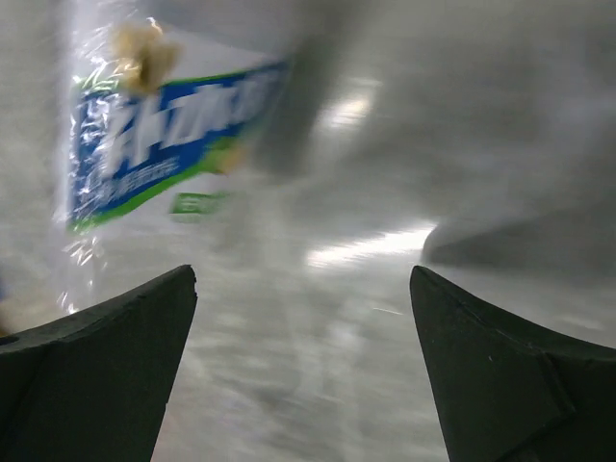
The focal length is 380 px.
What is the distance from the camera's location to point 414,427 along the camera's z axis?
204mm

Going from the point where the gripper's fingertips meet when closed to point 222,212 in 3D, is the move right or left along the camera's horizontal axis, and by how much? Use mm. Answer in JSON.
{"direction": "left", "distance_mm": 42}

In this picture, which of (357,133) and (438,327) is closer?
(438,327)

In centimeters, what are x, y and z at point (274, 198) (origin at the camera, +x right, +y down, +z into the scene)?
(-1.9, -1.4, 17.5)

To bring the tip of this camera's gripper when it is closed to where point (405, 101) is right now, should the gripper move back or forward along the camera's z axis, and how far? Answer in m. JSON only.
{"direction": "back", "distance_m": 0.018}

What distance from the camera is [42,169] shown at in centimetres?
24.9

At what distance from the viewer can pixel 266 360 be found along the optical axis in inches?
9.28

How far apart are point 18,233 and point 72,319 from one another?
0.285 metres

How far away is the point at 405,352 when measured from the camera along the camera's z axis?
0.183 meters

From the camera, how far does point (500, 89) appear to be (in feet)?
0.384

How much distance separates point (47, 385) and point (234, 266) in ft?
0.458

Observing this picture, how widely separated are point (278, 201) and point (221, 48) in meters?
0.068

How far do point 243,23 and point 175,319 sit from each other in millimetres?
112

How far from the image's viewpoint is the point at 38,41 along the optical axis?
0.645 ft

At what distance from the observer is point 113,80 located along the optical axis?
0.186 m

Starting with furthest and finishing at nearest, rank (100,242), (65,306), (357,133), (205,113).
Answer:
(65,306)
(100,242)
(205,113)
(357,133)

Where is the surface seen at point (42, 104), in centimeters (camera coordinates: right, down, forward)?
(-15.9, -7.3, 21.8)

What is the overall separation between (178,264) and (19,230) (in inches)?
6.89

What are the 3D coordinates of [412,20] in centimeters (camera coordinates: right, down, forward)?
(3.1, -6.6, 11.9)

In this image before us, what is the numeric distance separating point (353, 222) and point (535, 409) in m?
0.106

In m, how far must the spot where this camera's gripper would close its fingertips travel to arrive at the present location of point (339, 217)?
0.032

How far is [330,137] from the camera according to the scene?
14.9 cm

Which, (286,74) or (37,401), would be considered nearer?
(37,401)

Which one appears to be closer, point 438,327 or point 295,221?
point 438,327

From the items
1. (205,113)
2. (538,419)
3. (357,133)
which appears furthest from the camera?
(205,113)

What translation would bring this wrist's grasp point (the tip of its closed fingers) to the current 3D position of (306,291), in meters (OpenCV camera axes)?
(0.001, 0.013, 0.044)

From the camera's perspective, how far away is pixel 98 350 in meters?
0.085
